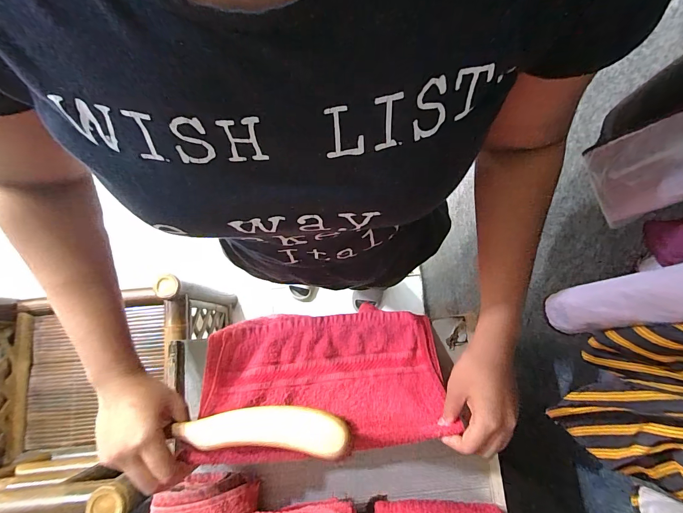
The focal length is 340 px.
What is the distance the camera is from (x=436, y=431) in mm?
358

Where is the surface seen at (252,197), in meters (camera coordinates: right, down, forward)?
(-0.054, -0.036, 0.211)

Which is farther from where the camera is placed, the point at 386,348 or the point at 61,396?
the point at 61,396

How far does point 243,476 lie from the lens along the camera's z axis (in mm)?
383

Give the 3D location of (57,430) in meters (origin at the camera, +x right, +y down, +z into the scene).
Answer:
(-0.767, 0.469, 0.941)

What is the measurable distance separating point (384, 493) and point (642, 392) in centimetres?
29.8

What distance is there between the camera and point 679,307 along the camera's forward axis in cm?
21.9

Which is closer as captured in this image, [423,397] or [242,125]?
[242,125]

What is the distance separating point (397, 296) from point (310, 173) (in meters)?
1.149

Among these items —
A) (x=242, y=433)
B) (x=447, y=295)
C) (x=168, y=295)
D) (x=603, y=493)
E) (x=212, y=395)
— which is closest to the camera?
(x=242, y=433)

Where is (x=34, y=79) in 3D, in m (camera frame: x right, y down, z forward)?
(-0.143, -0.083, 0.167)

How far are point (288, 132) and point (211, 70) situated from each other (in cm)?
4.2

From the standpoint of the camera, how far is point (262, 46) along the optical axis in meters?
0.145

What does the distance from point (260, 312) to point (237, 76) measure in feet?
4.054

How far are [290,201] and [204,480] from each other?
375 mm

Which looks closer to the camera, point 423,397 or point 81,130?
point 81,130

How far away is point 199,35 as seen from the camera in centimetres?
14.0

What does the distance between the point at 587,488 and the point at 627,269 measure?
33.5 centimetres

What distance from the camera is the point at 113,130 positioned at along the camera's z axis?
0.181 m

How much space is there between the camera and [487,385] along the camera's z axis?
329 millimetres

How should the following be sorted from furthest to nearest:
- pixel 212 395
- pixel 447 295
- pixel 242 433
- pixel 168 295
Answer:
pixel 447 295, pixel 168 295, pixel 212 395, pixel 242 433

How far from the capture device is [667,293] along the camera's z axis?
21.4 centimetres

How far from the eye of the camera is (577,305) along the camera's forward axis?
0.289m
